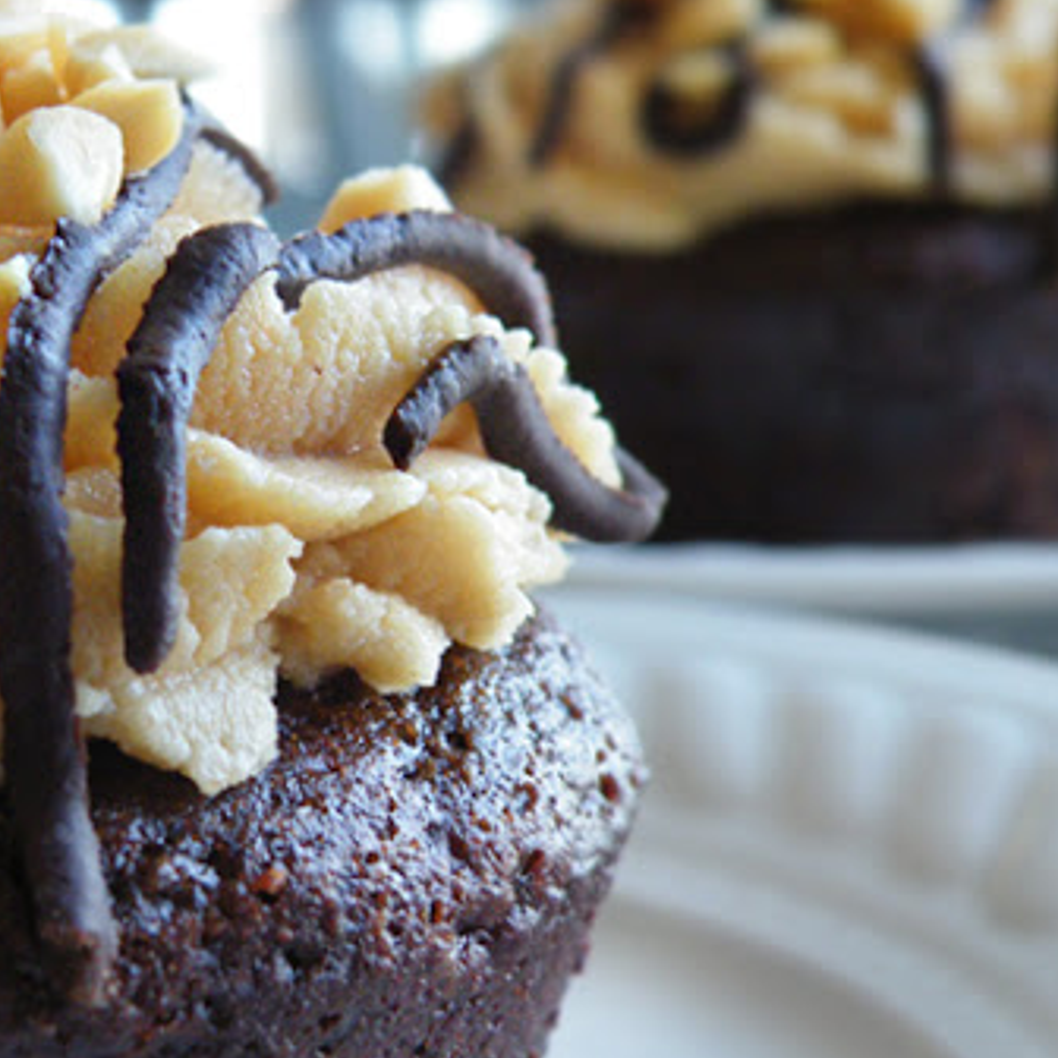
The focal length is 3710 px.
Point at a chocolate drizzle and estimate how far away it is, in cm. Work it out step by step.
Position in the image: (48, 577)
Edges: (67, 218), (67, 987)
Span in pixels = 987 - 218 = 769 px
Actual span: about 4.2 cm
Depth = focal length * actual span / span in pixels = 3710 * 4.2 / 769 = 20.3 cm
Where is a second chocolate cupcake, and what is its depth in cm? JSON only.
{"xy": [867, 196], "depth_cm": 32.2}
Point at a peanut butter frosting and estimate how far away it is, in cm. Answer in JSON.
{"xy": [826, 58], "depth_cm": 32.3}
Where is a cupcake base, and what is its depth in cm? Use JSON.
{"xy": [911, 363], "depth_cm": 32.5}
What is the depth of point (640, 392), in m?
0.328
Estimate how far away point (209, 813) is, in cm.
20.9
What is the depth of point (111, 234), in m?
0.210
